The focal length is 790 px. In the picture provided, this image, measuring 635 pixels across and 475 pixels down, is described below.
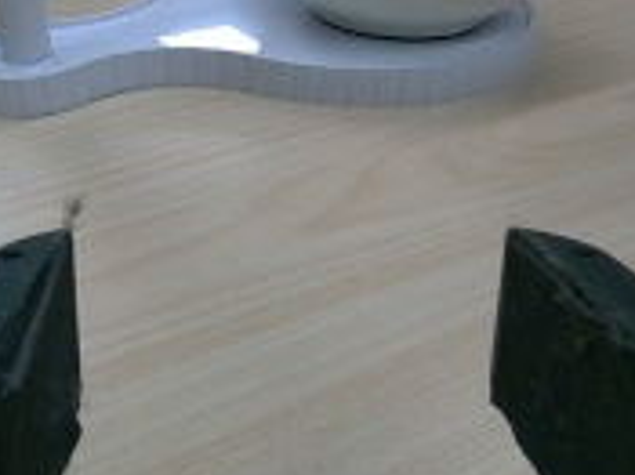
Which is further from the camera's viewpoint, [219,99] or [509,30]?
[509,30]

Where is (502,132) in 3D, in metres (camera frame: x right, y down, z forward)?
(0.064, -0.037, 0.287)

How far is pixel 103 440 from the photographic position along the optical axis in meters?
0.158

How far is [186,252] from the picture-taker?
21.3cm

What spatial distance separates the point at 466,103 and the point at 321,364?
0.506ft

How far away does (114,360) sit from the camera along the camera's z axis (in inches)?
6.98

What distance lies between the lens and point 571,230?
0.238 m

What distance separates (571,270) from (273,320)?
0.110 m

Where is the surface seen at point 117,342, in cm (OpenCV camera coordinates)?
(-4.7, 2.5, 18.2)

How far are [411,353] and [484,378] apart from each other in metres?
0.017

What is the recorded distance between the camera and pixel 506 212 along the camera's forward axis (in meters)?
0.244

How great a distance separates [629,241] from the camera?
23.5 centimetres

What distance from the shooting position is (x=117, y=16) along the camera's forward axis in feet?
1.065

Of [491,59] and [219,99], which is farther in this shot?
[491,59]

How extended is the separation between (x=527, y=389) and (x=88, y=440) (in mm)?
97

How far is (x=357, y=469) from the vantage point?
0.159 metres

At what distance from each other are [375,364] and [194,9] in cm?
20.7

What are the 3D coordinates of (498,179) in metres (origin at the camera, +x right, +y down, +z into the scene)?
(0.057, -0.019, 0.260)

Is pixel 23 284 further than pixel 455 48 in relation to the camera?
No

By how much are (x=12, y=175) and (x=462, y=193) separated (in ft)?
0.461

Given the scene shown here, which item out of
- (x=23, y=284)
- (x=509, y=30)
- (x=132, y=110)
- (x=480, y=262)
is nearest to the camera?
(x=23, y=284)

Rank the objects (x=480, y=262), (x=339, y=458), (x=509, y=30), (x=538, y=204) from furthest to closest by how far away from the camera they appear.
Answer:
(x=509, y=30)
(x=538, y=204)
(x=480, y=262)
(x=339, y=458)

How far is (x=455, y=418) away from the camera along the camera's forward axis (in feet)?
0.570
